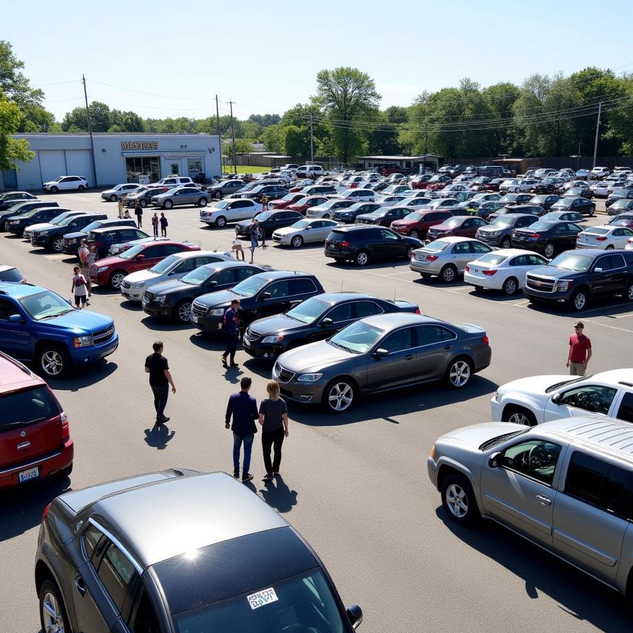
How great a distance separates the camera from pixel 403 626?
6.24 metres

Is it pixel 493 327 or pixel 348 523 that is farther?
pixel 493 327

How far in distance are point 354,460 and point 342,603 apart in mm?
5431

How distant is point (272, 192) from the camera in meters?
49.5

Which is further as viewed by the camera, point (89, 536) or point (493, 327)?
point (493, 327)

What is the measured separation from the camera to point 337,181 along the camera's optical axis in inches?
2611

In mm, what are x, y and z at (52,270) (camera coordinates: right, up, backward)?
(-10555, 1858, -26559)

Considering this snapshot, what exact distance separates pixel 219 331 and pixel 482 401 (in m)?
6.80

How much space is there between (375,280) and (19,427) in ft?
57.4

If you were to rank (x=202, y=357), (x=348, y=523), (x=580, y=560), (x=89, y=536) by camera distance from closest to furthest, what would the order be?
(x=89, y=536), (x=580, y=560), (x=348, y=523), (x=202, y=357)

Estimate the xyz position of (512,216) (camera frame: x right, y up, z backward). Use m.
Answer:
(9.12, 4.64, -30.81)

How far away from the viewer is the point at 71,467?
361 inches

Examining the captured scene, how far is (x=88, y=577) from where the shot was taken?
5006 millimetres

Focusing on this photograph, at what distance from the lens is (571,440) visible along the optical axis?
699 centimetres

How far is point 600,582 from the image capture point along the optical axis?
21.5 ft

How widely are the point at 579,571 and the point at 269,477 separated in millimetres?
4156

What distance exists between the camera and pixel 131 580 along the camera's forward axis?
4523 mm

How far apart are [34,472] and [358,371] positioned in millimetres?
5639

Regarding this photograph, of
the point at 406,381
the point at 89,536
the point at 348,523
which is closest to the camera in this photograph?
the point at 89,536

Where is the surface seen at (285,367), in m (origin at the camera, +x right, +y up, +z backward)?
(-0.56, -0.92, -12.03)

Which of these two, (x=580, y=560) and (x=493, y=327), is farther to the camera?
(x=493, y=327)

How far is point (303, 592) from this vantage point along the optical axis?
14.7ft

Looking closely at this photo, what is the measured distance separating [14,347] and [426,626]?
1068 centimetres
